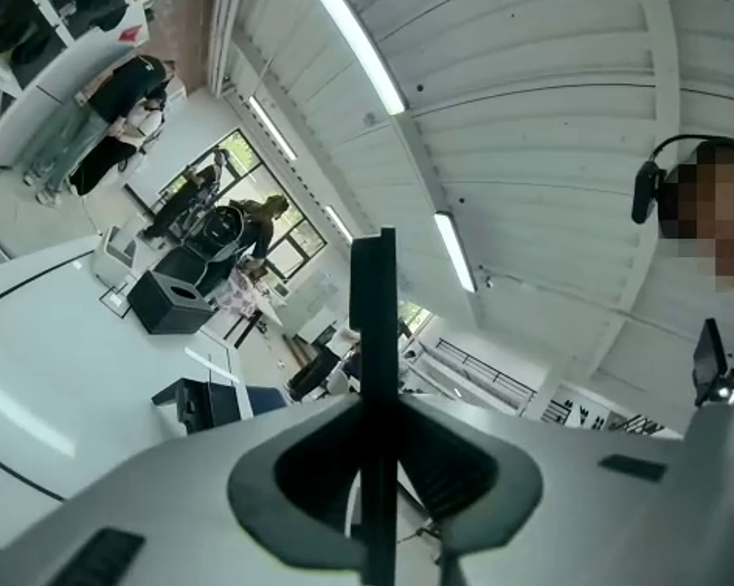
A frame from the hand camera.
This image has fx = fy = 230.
What's the distance between the spot at pixel column 429, row 228 and the spot at pixel column 415, row 99? Report lengths in meters.
1.71 m
What depth does the camera see the spot at pixel column 401, row 61 at? Report lengths in meters.
1.41 m
Measure the spot at pixel column 517, row 121 to the spot at pixel column 408, row 233, straight line. Report lengths in meters.
2.41 m
Would the spot at pixel column 408, row 233 be more than 5.7 m from the camera in this shot?
Nope
What distance separates the spot at pixel column 585, row 332 from the camera? Report lengths in meters.
2.16 m
I'd like the distance from the camera to the spot at pixel column 570, row 284. Report lengths in meters.
1.93 m
Let me know the depth of the spot at pixel column 429, row 228. Report lengths in meters.
3.10 m
am i right that the spot at pixel column 415, row 99 is further from camera than the spot at pixel column 517, row 121
Yep
